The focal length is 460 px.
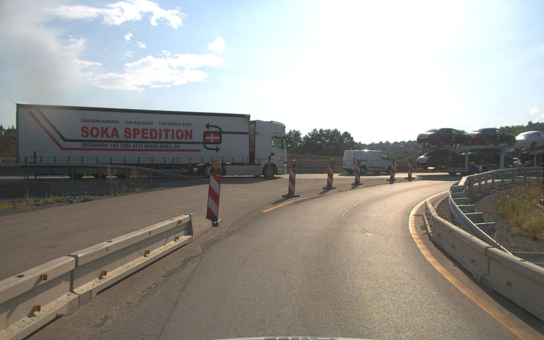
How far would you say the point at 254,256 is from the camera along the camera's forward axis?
762 centimetres

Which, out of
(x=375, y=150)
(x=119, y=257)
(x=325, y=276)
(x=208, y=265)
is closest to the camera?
(x=119, y=257)

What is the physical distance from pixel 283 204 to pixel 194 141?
14.4 metres

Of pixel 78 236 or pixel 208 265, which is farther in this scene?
pixel 78 236

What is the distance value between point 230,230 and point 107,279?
16.7 feet

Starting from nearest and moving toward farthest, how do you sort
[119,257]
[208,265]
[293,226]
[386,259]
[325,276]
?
1. [119,257]
2. [325,276]
3. [208,265]
4. [386,259]
5. [293,226]

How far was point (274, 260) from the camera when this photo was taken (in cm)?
752

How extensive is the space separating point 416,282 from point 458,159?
35691 mm

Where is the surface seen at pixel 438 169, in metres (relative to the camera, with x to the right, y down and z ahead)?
(13.43, 0.13, 37.85)

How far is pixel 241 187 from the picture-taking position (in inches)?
903

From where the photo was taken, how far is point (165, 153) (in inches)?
1117

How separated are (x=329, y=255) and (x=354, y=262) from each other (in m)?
0.64

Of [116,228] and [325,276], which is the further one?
[116,228]

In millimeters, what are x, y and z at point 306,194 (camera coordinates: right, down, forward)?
(1345, 1144, 20289)

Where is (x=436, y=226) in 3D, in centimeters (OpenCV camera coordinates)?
(362, 128, 1033)

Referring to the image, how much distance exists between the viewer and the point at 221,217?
12325 millimetres

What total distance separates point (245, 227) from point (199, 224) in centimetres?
175

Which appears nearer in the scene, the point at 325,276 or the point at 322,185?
the point at 325,276

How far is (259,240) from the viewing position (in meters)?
9.26

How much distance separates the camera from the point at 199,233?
30.1 feet

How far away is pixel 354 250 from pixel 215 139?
21991mm

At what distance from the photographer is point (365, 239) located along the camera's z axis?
9.93 metres

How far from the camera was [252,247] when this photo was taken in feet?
27.6
